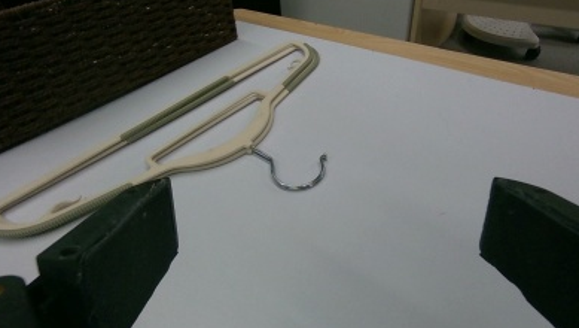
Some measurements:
1. In this image, which is closer: the point at (157, 309) or the metal hook at (299, 188)?
A: the point at (157, 309)
B: the metal hook at (299, 188)
A
2. Looking at this photo, what's the depth of the point at (40, 84)?
A: 17.5 cm
B: 73.3 cm
C: 150.1 cm
D: 35.8 cm
D
3. Where along the depth axis is the point at (356, 142), counting from the camera?
A: 31.2 cm
B: 67.0 cm
A
